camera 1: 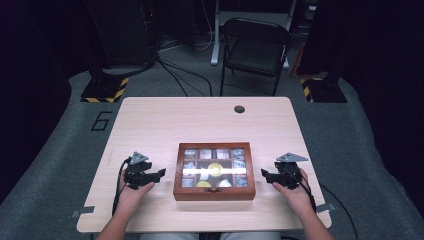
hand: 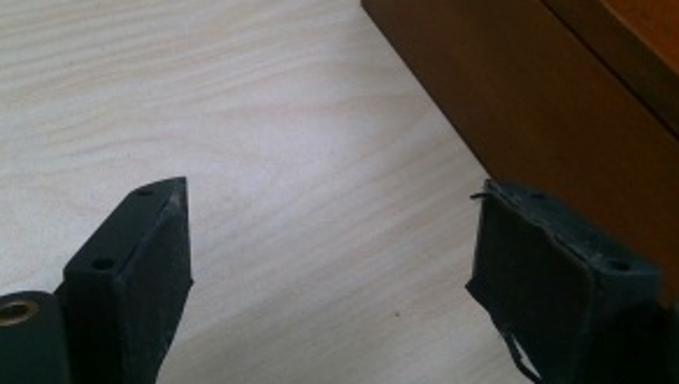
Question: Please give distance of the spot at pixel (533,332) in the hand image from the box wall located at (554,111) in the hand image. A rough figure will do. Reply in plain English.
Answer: Somewhere around 3 inches.

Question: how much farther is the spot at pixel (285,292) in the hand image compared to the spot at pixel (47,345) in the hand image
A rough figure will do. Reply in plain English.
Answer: 3 inches.

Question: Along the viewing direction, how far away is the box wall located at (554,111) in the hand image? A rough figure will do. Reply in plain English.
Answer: The depth is 5 inches.

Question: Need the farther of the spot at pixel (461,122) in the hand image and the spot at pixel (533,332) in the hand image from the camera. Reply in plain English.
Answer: The more distant is the spot at pixel (461,122) in the hand image.

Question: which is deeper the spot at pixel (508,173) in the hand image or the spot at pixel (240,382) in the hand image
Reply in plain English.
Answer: That's the spot at pixel (508,173) in the hand image.

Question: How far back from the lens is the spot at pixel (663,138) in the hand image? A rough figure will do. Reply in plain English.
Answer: The spot at pixel (663,138) in the hand image sits about 4 inches away.

